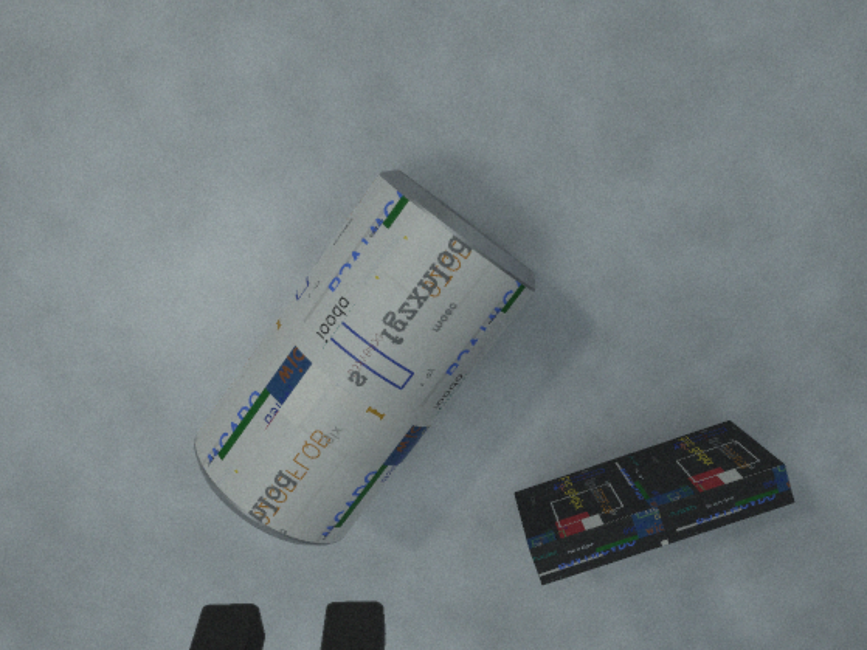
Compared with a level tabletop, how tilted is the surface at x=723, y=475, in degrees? 89
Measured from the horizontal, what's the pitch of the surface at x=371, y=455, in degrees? 35
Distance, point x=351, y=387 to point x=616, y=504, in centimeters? 11.1
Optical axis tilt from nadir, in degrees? 11
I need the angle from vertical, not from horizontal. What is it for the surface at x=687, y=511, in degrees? 90
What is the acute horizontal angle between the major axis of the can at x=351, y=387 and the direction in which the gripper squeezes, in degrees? 52
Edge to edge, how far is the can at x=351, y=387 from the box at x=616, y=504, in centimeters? 5.3
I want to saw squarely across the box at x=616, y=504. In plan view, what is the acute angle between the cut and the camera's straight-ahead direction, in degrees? 20
